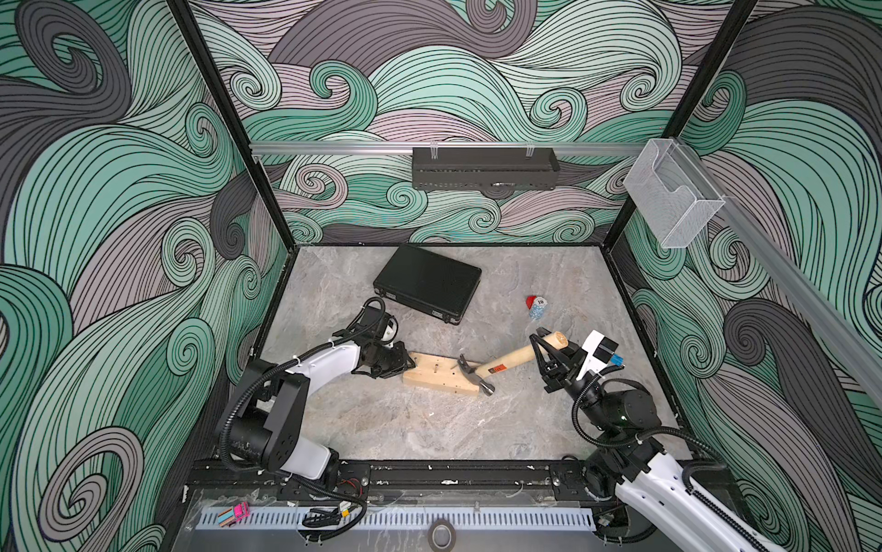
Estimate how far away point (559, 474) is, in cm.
75.4
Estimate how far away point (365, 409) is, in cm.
85.9
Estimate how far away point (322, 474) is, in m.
0.634
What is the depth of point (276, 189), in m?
1.095
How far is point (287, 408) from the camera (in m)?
0.446
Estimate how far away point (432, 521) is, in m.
0.704
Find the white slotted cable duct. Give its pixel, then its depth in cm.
(366, 522), 70.5 cm
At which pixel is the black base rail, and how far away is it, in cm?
(489, 481), 76.1 cm
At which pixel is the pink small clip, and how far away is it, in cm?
(241, 510), 69.4 cm
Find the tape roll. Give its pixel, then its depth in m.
(443, 531), 0.684 m
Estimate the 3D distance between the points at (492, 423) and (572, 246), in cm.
72.7
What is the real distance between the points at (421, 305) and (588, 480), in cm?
57.9
